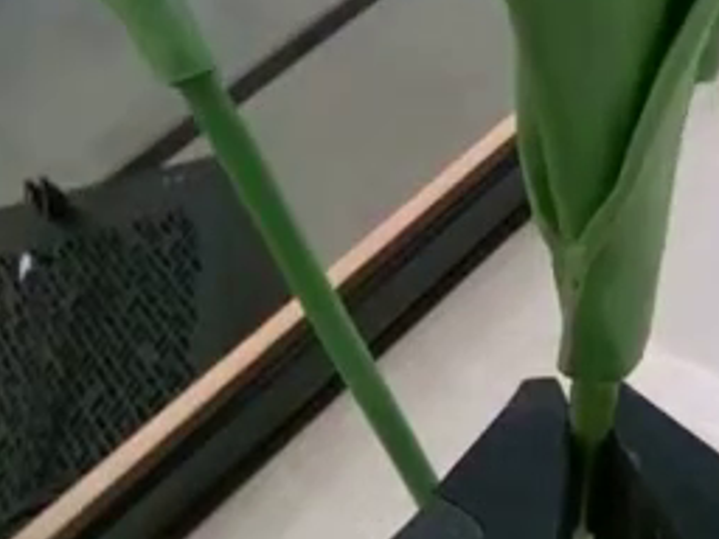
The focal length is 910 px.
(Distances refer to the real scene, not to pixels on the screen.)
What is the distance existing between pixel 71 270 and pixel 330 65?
1.219m

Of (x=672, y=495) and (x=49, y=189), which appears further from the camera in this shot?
(x=49, y=189)

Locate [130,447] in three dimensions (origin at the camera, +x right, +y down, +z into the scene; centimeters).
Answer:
(-7.3, 5.8, 31.0)

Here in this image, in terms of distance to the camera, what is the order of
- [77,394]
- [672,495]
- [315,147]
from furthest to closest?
[315,147], [77,394], [672,495]

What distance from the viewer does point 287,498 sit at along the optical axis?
29.0 cm

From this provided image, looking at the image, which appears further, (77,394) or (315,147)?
(315,147)

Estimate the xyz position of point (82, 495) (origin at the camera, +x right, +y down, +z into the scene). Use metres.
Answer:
(-0.085, 0.071, 0.299)

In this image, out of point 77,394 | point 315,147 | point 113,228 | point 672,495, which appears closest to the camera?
point 672,495

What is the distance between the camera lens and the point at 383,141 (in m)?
1.758

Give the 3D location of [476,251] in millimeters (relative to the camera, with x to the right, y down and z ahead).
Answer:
(43, -7, 329)

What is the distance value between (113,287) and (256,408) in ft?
1.739

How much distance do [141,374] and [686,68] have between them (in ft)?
2.258

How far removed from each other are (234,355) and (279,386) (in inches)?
1.02

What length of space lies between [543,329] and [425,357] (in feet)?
0.134

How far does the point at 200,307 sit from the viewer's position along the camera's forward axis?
75.8 centimetres

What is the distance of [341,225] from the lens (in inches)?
64.91

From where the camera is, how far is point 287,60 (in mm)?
2008

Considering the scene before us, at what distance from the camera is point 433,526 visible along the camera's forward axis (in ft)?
0.229

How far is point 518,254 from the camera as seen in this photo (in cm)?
32.4

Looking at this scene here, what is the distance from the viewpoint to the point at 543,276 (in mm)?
316

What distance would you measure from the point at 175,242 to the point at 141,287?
5.0 cm

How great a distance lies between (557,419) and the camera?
9.2cm
